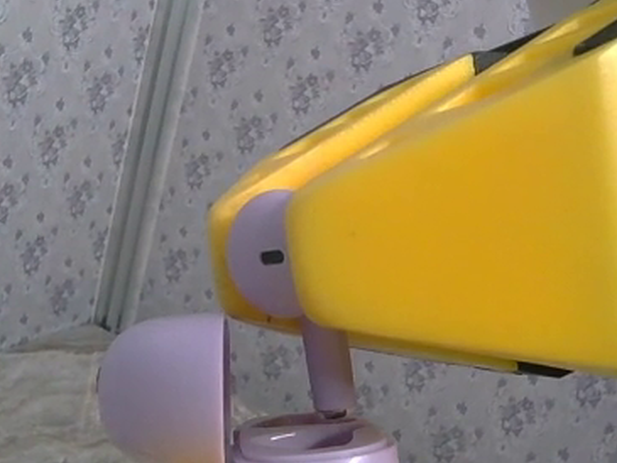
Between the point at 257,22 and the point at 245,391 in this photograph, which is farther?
the point at 245,391

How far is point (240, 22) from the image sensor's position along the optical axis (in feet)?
2.644

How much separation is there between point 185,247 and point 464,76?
779mm

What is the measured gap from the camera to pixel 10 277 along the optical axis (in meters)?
0.748

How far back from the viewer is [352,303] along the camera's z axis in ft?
0.233

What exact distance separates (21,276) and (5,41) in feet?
0.863

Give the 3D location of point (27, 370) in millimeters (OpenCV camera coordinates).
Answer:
(-303, 151, 708)

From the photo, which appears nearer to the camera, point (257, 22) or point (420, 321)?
point (420, 321)

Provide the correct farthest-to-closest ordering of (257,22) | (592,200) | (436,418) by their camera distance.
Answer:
(257,22)
(436,418)
(592,200)

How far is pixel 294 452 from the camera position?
0.074 meters

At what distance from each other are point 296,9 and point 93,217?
1.164 feet

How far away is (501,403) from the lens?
2.338ft

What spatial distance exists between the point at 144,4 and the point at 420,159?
802 millimetres

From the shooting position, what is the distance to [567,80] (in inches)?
2.60

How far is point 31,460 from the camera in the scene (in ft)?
1.877

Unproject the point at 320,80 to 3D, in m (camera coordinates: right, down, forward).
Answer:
(0.014, -0.172, 0.770)

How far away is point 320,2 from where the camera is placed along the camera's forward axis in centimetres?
76.1

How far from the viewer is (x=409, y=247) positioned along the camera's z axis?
0.070m

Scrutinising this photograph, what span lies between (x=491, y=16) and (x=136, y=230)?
50.7 centimetres

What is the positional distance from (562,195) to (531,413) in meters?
0.698

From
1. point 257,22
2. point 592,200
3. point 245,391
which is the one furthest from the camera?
point 245,391

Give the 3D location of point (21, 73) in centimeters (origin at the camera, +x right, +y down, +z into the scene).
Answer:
(-28.9, -15.8, 67.5)

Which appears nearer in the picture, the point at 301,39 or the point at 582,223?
the point at 582,223
